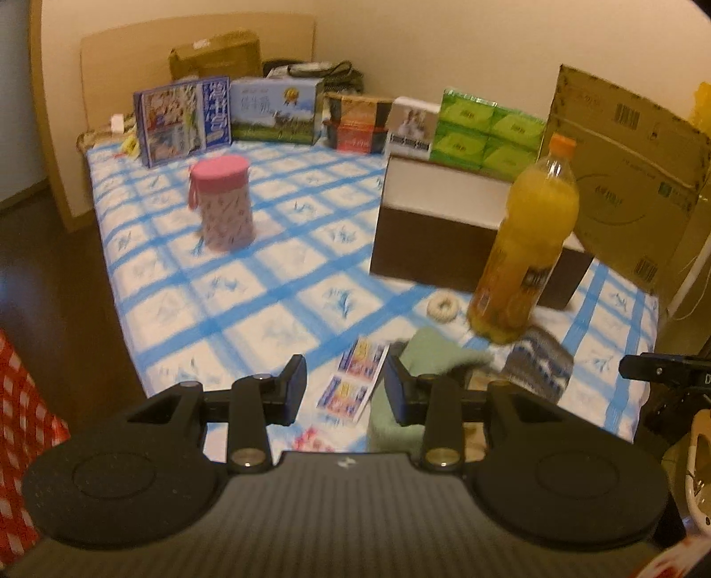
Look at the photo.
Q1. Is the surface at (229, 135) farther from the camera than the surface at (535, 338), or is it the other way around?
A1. The surface at (229, 135).

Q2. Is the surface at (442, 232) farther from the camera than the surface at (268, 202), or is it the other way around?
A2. The surface at (268, 202).

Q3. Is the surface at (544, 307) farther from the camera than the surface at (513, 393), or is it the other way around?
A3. The surface at (544, 307).

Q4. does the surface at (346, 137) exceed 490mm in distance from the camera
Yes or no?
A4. Yes.

